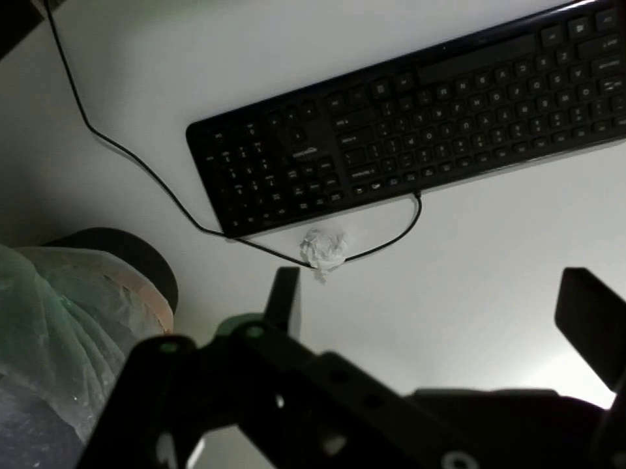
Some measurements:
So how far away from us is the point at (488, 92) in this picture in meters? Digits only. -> 0.460
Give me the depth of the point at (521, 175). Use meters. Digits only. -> 0.505
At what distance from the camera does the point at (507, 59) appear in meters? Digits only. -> 0.447
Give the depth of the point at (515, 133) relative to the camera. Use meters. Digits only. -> 0.469
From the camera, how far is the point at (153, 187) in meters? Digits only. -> 0.576
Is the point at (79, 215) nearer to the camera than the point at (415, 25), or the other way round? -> point at (415, 25)
